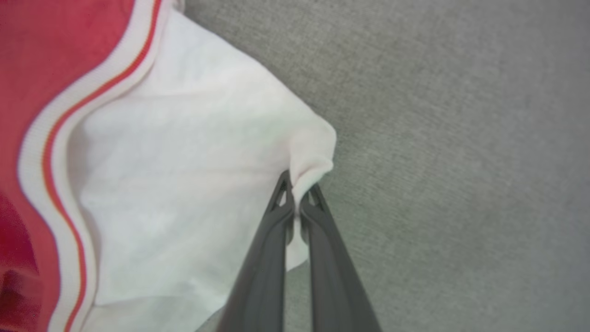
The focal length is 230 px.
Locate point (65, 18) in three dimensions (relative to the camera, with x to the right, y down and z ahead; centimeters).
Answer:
(-9.7, -6.1, 8.8)

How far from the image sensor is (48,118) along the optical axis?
0.090 metres

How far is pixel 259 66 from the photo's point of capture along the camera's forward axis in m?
0.095

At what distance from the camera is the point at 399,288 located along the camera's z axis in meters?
0.119

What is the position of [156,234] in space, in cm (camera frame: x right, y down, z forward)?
(-6.4, 3.3, 10.3)

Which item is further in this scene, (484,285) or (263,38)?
(484,285)

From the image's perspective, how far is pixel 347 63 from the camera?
0.102m

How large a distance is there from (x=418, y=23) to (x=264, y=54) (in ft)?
0.242

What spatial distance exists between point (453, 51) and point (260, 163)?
0.107 m

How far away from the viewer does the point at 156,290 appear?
0.352 feet

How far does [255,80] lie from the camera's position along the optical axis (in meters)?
0.095

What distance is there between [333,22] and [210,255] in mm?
122

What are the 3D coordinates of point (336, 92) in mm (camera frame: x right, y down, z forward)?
(20, -33, 103)

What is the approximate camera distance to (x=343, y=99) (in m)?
0.103

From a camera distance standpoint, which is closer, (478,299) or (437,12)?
(437,12)

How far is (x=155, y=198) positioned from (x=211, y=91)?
5.5 cm

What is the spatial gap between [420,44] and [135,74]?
12.9 cm

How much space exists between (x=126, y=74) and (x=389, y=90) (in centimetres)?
11.6

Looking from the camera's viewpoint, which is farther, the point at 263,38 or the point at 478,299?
the point at 478,299

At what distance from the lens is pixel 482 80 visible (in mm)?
108

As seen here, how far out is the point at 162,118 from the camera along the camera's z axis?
0.315 feet
